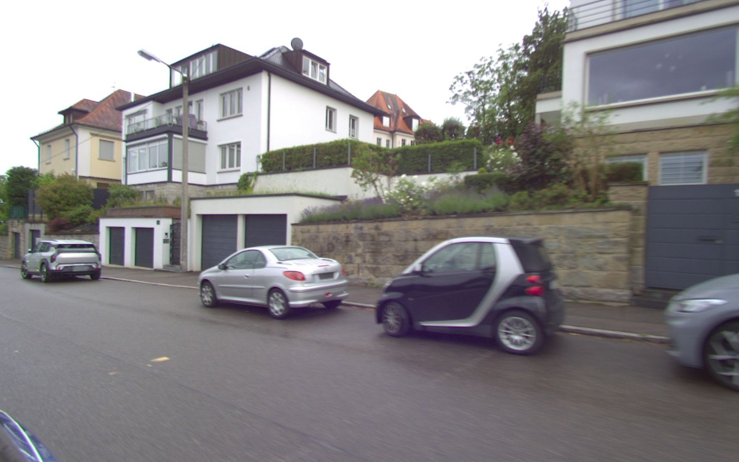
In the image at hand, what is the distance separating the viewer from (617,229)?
331 inches

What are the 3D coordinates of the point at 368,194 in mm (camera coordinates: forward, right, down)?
(17465, -63, -1456)

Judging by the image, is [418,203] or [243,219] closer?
[418,203]

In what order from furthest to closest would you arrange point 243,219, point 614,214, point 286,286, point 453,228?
point 243,219 → point 453,228 → point 614,214 → point 286,286

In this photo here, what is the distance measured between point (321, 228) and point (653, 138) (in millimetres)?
10006

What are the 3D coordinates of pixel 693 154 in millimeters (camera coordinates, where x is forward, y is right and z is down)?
(11754, 8963, -2053)

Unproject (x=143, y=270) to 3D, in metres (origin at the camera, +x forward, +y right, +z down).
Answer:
(20.83, -11.34, 1.93)

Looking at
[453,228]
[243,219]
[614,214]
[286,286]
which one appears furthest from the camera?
[243,219]

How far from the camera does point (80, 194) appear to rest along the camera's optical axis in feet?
94.7

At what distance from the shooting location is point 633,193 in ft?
27.7

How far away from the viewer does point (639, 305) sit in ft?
26.5

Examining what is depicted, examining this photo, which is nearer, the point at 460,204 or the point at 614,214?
the point at 614,214

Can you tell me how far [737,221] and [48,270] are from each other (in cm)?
1985

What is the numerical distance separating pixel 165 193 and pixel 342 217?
17.1m

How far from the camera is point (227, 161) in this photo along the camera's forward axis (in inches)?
1032

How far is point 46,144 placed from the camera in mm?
43795

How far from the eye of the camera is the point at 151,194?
26736 millimetres

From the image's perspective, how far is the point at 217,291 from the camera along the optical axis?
9194 mm

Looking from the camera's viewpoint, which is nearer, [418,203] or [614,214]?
[614,214]

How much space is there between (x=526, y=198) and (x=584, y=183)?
2.00 metres

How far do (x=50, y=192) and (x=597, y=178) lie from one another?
108 ft

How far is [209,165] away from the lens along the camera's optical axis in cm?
2714

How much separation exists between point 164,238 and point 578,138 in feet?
57.9
